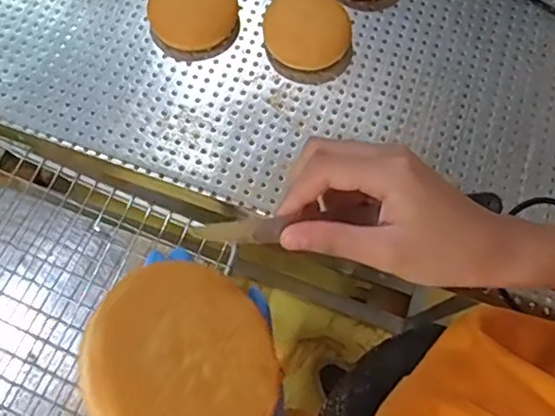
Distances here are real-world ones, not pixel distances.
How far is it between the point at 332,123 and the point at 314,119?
0.020m

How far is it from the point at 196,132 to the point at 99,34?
174 millimetres

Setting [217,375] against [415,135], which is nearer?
[217,375]

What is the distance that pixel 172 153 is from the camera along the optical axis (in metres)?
0.594

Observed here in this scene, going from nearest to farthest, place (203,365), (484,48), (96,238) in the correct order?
(203,365) < (96,238) < (484,48)

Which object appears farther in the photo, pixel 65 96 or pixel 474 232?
pixel 65 96

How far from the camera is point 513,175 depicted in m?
0.594

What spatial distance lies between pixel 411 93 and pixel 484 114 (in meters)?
0.078

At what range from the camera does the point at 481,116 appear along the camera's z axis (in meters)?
0.615

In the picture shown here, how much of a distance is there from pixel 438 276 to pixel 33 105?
1.577 ft

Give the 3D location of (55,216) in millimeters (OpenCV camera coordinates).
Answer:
(-216, 6, 572)

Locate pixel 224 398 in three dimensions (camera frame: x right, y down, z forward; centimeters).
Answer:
(-2.5, 8.6, 28.8)

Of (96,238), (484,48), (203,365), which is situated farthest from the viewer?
(484,48)

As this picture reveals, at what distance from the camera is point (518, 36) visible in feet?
2.120

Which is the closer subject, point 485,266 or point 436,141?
point 485,266

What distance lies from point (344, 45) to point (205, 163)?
203 millimetres

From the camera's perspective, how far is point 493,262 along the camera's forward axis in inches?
11.87

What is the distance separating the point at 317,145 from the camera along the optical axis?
31.9 cm

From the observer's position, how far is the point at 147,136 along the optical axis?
0.600 m

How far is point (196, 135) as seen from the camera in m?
0.603

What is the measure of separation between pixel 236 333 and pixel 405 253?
0.310ft

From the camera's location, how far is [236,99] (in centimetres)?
62.1

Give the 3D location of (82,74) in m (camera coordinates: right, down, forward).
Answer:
(-0.214, -0.148, 0.624)
